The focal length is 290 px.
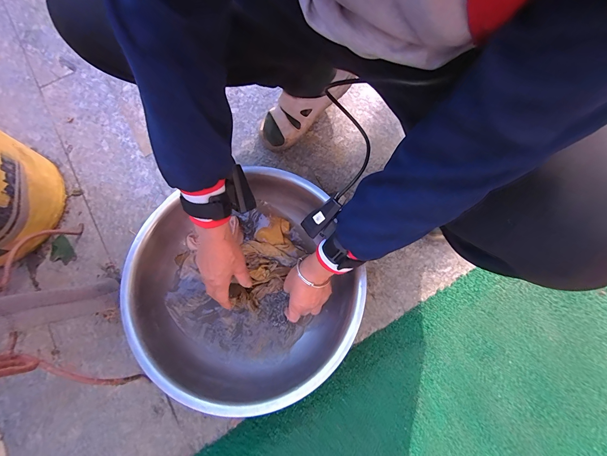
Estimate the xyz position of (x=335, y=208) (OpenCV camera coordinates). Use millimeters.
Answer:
(43, -27, 386)

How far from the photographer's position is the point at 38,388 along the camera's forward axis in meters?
0.525

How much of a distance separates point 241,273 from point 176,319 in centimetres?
16.3

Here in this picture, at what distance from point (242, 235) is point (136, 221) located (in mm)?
233

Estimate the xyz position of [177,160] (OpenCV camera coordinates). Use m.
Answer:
(-0.133, -0.072, 0.305)

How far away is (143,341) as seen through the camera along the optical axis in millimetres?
445

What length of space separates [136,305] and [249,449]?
11.54 inches

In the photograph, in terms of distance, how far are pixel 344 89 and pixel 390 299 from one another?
43.2cm

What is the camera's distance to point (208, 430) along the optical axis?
500 millimetres

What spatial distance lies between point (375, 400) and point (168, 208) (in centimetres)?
47.4

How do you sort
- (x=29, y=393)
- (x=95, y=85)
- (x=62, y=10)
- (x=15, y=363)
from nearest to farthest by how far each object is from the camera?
(x=62, y=10) < (x=15, y=363) < (x=29, y=393) < (x=95, y=85)

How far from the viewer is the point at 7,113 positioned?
65.6 cm

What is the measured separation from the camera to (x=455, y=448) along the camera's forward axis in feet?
1.487

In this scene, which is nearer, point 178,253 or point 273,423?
point 273,423

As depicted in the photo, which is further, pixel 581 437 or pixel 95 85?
pixel 95 85

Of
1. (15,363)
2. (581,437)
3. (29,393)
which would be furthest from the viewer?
(29,393)

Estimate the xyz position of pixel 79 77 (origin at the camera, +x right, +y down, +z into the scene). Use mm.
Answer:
(-530, -354, 682)

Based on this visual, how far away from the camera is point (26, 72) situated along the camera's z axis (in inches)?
27.09

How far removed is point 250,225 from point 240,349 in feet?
0.739

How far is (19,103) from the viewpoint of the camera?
0.666 meters

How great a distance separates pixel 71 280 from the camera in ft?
1.865

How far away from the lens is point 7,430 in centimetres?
51.0

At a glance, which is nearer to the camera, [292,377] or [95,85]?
[292,377]
